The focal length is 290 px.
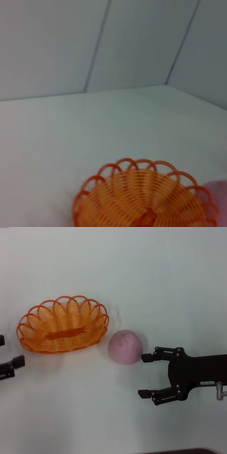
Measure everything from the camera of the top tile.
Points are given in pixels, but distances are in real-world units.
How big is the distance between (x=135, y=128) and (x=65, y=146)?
0.538ft

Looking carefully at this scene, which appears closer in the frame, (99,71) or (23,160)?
(23,160)

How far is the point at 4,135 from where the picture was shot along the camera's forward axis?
383 mm

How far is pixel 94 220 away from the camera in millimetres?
266

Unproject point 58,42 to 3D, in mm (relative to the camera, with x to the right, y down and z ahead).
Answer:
(-95, -122, 501)

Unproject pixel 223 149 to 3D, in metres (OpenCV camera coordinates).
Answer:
(0.207, 0.067, 0.549)

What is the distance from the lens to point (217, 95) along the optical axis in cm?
81.2

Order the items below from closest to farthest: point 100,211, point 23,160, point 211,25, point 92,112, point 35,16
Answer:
point 100,211 → point 23,160 → point 35,16 → point 92,112 → point 211,25

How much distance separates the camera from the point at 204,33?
0.80 m

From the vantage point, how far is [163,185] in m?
0.34

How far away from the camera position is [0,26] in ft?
1.35

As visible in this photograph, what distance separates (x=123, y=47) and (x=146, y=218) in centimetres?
42.4

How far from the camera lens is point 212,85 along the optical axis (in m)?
0.81

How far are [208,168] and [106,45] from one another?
310mm

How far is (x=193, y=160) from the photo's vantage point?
0.47 meters

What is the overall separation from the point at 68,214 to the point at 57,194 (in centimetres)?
3.0

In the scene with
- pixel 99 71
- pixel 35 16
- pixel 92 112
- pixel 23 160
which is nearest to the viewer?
pixel 23 160

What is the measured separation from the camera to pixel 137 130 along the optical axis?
518mm

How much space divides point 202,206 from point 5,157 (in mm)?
226

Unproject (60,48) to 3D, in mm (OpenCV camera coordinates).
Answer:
(-93, -114, 511)

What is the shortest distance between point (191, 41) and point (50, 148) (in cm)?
58.6

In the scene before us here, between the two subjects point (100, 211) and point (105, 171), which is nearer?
point (100, 211)

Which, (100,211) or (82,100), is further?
(82,100)
